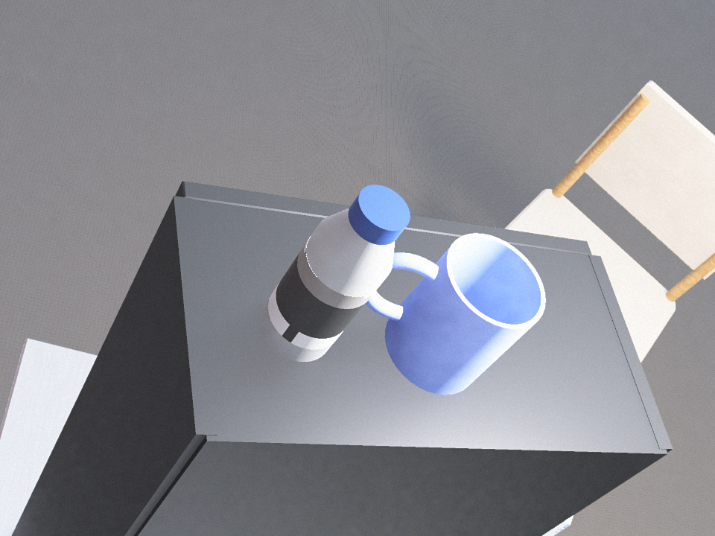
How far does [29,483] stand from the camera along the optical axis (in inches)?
42.80

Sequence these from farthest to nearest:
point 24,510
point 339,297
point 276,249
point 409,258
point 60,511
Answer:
point 24,510 > point 60,511 > point 276,249 > point 409,258 > point 339,297

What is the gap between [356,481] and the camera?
0.620m

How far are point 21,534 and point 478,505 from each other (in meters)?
0.517

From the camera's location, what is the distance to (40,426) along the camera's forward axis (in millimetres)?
1130

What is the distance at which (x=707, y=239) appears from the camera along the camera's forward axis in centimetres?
232.6

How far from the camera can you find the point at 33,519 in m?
0.932

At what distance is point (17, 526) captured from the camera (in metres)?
1.010

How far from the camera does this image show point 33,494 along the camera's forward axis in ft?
3.115

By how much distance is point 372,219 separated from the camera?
50.6cm

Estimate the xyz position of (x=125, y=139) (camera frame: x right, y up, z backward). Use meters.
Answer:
(-0.610, 0.338, -2.602)

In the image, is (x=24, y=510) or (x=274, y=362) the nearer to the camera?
(x=274, y=362)

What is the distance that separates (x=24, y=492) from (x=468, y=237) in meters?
0.700

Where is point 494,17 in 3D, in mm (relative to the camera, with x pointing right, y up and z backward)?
(517, 949, -3745)

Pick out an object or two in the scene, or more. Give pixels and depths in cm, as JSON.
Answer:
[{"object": "bottle", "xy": [334, 275], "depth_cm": 52.6}]

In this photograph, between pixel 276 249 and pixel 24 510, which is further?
pixel 24 510

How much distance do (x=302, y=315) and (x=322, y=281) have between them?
3.2cm

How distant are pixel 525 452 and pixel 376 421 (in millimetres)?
108
